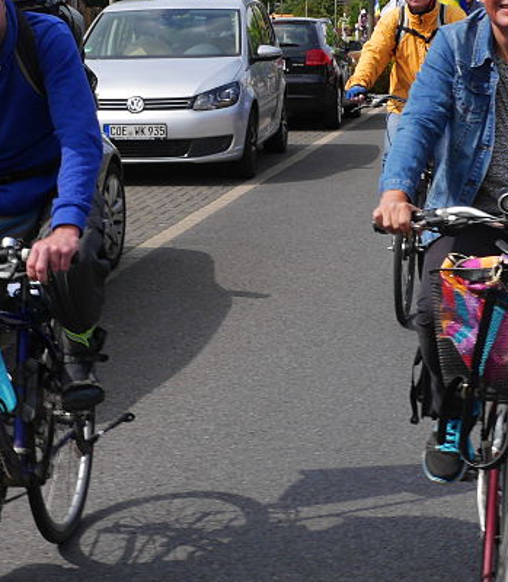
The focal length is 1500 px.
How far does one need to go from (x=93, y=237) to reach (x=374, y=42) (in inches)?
183

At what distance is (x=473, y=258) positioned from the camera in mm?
3273

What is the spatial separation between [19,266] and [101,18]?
12.8 metres

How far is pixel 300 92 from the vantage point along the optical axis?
2148cm

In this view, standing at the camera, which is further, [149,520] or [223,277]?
[223,277]

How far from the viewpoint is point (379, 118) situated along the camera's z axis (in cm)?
2522

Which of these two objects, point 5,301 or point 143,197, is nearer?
point 5,301

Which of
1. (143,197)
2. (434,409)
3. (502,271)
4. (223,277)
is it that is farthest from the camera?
(143,197)

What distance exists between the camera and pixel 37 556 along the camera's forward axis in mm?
4375

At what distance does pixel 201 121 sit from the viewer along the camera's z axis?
14.1 meters

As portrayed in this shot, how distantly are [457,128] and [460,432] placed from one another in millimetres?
765

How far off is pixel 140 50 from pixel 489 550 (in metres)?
12.4

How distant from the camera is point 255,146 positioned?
49.2ft

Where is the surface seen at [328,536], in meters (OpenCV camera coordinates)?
(0.22, 0.74, 4.54)

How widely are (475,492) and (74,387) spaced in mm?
1526

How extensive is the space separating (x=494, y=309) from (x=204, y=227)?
8189 millimetres

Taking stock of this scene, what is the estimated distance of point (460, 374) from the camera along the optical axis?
131 inches

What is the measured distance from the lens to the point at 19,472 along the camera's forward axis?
12.7 ft

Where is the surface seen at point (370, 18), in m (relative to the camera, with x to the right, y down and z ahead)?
(3.01, -7.07, 38.75)

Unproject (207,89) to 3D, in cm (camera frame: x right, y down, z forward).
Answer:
(-44, -192, 1429)

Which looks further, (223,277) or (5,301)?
(223,277)

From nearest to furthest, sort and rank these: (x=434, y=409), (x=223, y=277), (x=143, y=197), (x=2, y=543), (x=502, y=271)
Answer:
(x=502, y=271), (x=434, y=409), (x=2, y=543), (x=223, y=277), (x=143, y=197)

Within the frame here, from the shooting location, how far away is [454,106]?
376cm
